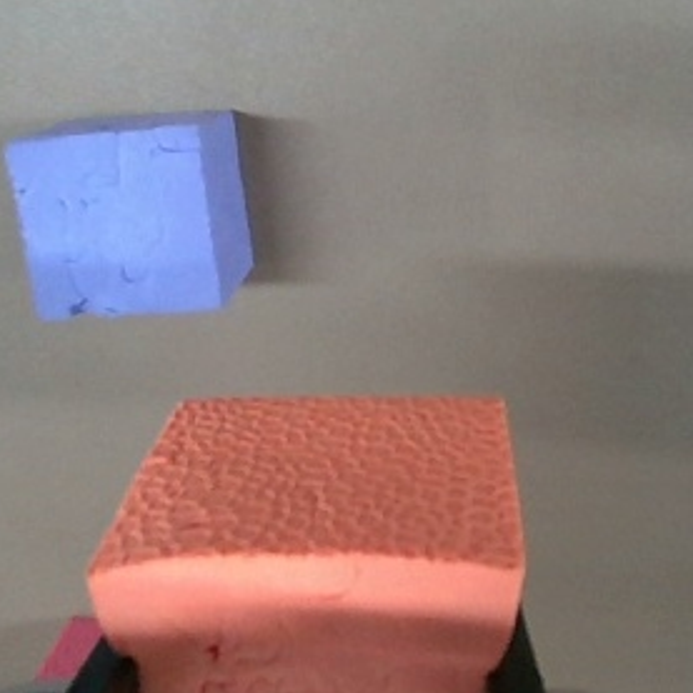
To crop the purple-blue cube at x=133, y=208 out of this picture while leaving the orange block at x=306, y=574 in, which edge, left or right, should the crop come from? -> left
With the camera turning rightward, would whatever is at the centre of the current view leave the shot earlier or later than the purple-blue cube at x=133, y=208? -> later
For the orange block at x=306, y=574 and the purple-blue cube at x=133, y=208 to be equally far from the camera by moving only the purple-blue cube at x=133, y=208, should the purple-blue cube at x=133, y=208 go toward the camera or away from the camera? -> toward the camera
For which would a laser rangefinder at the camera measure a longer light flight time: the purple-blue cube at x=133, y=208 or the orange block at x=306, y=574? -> the purple-blue cube
